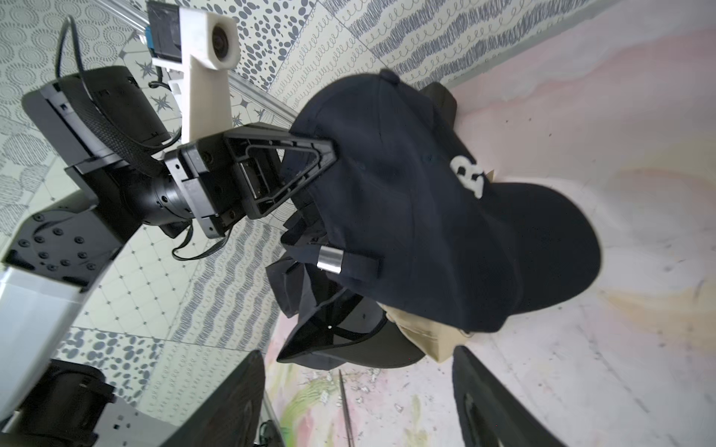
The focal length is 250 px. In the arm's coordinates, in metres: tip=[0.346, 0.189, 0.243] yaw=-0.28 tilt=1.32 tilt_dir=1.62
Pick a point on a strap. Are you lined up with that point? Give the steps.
Strap: at (359, 267)
Spot straight below the gripper: (574, 408)
Gap right in the picture ~ -0.042 m
Gap up in the picture ~ 0.070 m
Picture right, in the arm's axes = (cos(yaw), sin(yaw)) = (cos(-0.28), sin(-0.28)) = (0.961, -0.276)
Picture up, in the arm's axes = (-sin(yaw), cos(yaw)) = (0.276, 0.961)
Move = gap right * picture right + gap up * picture up = -0.042 * (0.961, -0.276) + 0.070 * (0.276, 0.961) = (-0.021, 0.079) m
Goal = tip + move = (0.346, 0.189) + (-0.021, 0.079) = (0.325, 0.268) m
Length of the move = sqrt((-0.021)**2 + 0.079**2) = 0.082 m
Lined up (within 0.02 m)? 0.082 >= 0.02, so no
